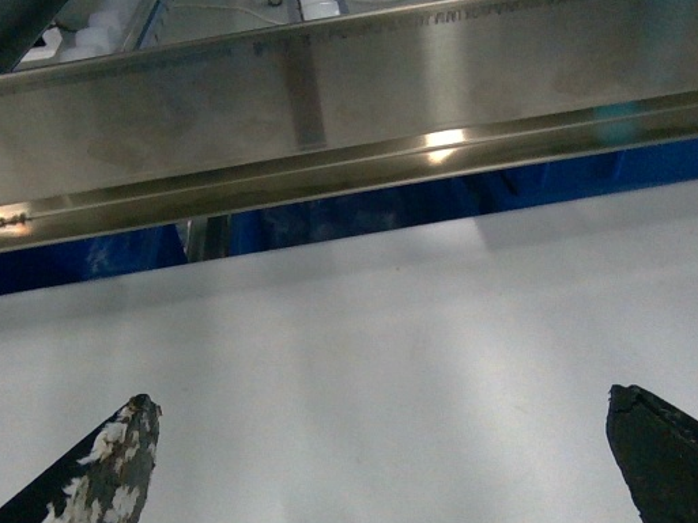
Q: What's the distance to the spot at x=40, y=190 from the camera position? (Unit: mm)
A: 288 millimeters
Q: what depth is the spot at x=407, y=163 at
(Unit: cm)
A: 31.4 centimeters
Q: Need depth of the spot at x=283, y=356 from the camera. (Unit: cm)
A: 34.4 centimeters
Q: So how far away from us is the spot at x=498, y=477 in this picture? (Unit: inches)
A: 11.3 inches
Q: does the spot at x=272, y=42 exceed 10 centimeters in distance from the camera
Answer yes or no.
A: Yes
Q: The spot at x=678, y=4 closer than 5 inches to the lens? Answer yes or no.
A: No
